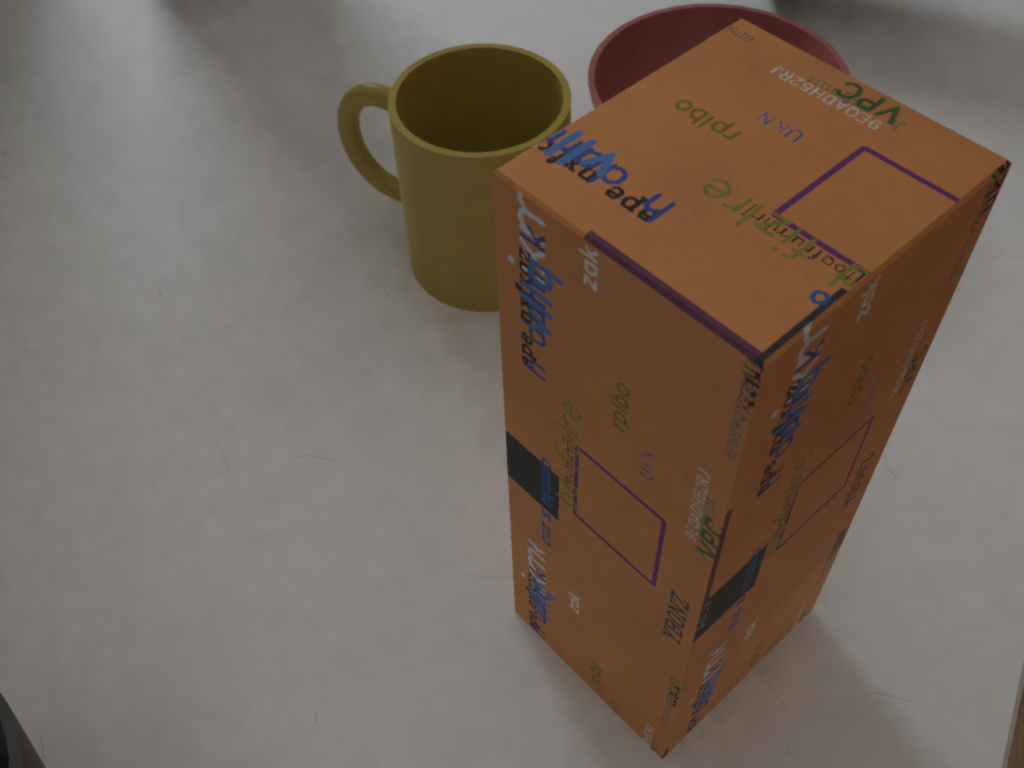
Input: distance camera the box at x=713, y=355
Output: The camera is 18.9 centimetres from the box at x=713, y=355.
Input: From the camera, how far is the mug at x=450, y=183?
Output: Roughly 40.3 centimetres from the viewpoint.
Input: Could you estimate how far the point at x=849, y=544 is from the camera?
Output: 38.4 centimetres, roughly.
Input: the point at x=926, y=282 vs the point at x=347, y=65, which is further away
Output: The point at x=347, y=65 sits farther back.
